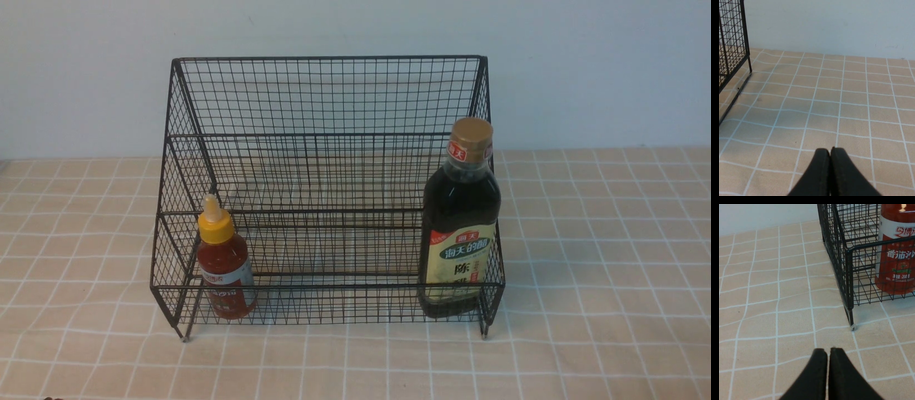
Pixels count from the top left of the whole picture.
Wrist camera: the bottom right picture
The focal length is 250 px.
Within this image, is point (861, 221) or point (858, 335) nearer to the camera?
point (858, 335)

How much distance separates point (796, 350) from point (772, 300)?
4.21 inches

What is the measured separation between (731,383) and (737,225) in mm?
389

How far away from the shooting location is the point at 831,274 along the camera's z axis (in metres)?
0.414

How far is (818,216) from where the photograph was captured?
0.569 metres

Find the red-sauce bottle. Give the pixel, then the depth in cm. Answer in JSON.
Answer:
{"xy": [900, 255], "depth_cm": 27.4}

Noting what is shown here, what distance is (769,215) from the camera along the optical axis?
548 mm

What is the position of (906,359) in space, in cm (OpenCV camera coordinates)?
(10.1, 6.5, 27.5)

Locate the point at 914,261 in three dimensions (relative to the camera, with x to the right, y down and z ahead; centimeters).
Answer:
(11.2, -4.6, 28.0)

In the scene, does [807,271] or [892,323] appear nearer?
[892,323]

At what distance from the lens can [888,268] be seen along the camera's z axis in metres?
0.293

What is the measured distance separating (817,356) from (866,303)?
0.852 ft

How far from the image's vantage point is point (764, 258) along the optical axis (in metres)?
0.478

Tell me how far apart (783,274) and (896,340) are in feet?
0.733

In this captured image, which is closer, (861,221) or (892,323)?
(892,323)

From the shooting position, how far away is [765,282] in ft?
1.371

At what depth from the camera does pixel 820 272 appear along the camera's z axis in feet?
1.388

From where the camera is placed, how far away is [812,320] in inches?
13.30
